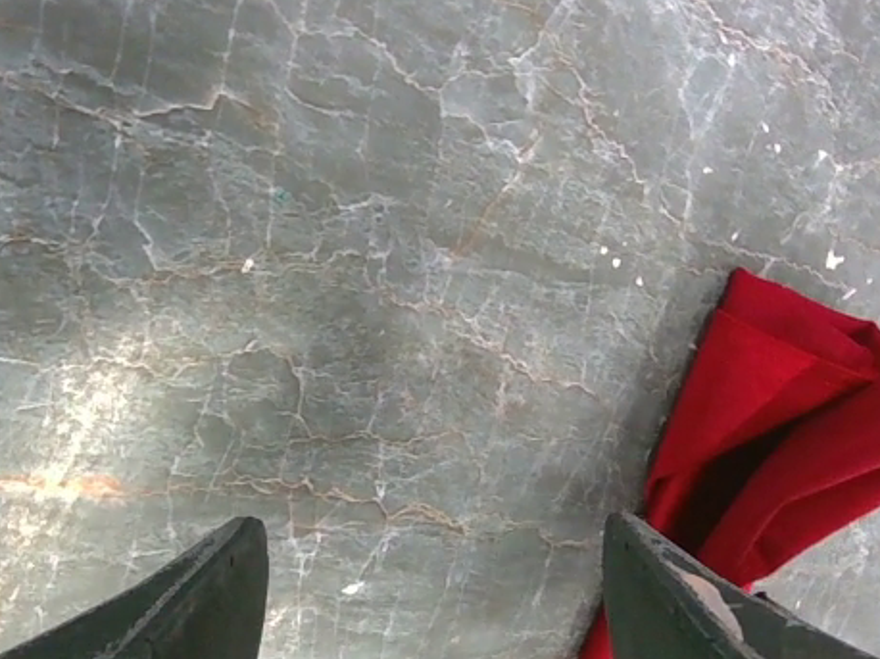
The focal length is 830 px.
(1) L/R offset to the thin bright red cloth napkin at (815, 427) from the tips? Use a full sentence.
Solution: The left/right gap between the gripper fingers and the thin bright red cloth napkin at (815, 427) measures 0.135 meters right.
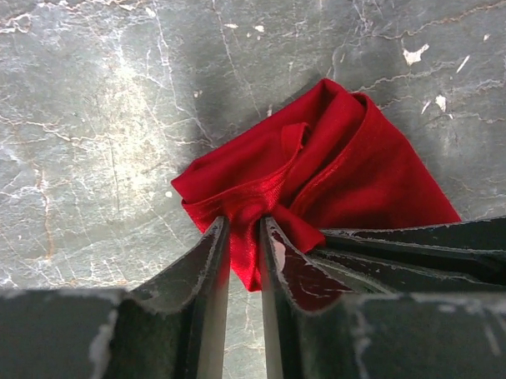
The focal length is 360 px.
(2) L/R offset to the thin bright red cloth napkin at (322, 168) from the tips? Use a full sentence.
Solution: The left/right gap between the gripper fingers and the thin bright red cloth napkin at (322, 168) measures 0.033 meters right.
